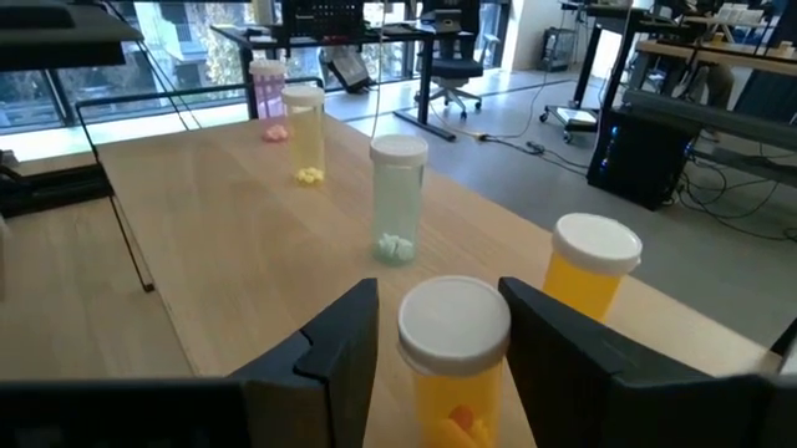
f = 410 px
Bucketing x into two bins where bin 0 is the right half, which does the pink bottle at pixel (x=267, y=70) fall in, column 0 or column 1? Answer: column 1
A rope from the camera is just long enough to reach the yellow bottle at pixel (x=595, y=254). Would it reach the pink bottle at pixel (x=267, y=70) too? Answer: no
A caption banner slides in from one edge of the photo. From which edge, top or bottom, must it come to cover the pink bottle at pixel (x=267, y=70) before the yellow bottle at pixel (x=595, y=254)? Answer: top
If a robot cleared objects in order of distance from the camera, farthest first, would the yellow bottle at pixel (x=595, y=254) be cleared before the pink bottle at pixel (x=267, y=70)? Answer: no
In standard image coordinates, where y grows downward, which of the pink bottle at pixel (x=267, y=70) or the yellow bottle at pixel (x=595, y=254) has the larger y value? Answer: the yellow bottle
Suppose the pink bottle at pixel (x=267, y=70) and the yellow bottle at pixel (x=595, y=254) swapped spots. In the image, which side of the yellow bottle at pixel (x=595, y=254) would the pink bottle at pixel (x=267, y=70) then be on: left or right? Answer: right
